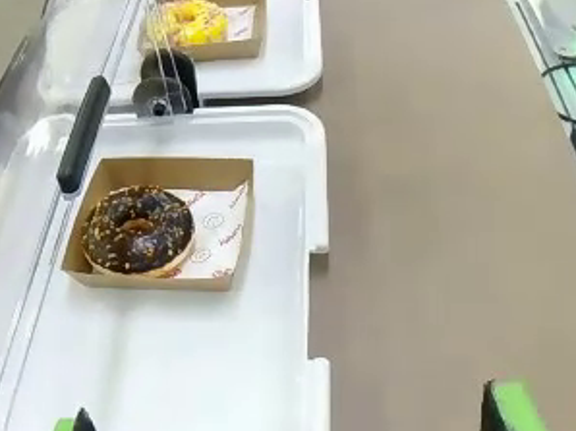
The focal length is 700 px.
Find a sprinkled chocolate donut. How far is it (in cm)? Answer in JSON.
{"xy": [140, 229], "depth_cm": 57.0}
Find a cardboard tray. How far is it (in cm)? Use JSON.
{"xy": [192, 172], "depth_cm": 62.0}
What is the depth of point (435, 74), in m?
0.72
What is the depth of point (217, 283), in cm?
52.8
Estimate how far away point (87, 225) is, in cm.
57.4
